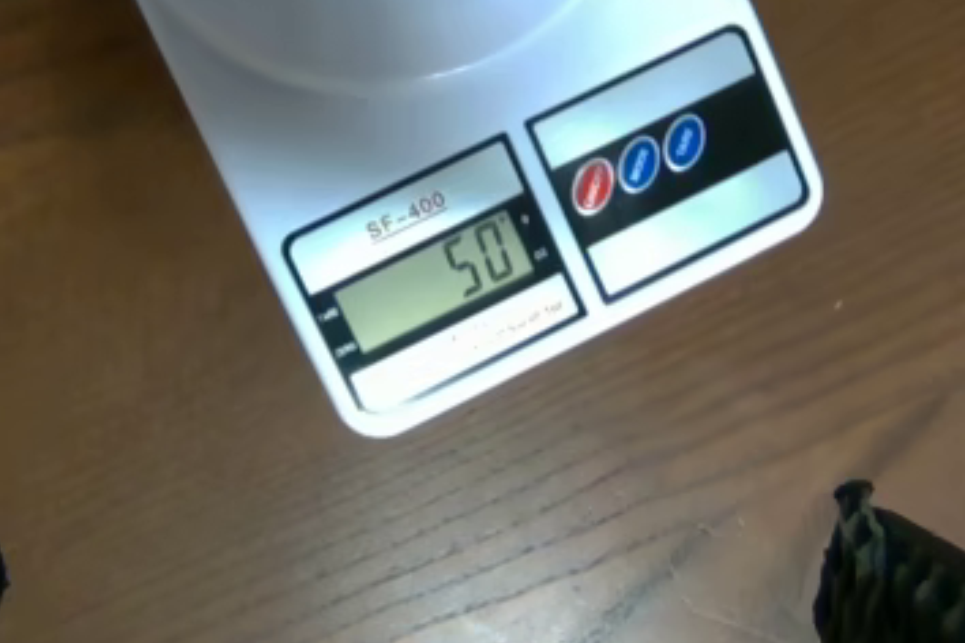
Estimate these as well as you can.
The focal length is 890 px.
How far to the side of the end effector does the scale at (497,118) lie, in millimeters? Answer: 22 mm to the right.
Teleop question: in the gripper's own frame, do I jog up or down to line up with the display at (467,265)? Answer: Move the gripper down.
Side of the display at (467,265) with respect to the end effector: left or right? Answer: Hmm, right.
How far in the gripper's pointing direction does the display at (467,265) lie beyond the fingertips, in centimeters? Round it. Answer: That'd be 14 cm.
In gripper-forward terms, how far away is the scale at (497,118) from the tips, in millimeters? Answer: That'd be 159 mm.
